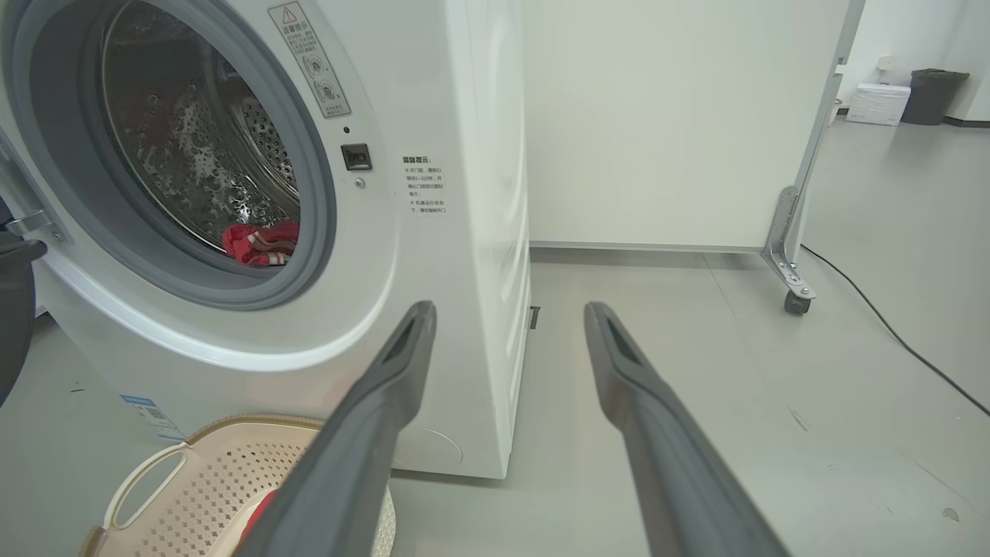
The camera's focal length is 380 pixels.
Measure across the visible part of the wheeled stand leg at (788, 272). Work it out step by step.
Real span ≈ 24.4 cm
Endpoints: (777, 205), (795, 314)
Span in the image = √((795 − 777)² + (314 − 205)²) = 110 px
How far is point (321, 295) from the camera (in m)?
0.38
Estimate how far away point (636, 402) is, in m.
0.08
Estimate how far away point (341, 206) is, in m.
0.32
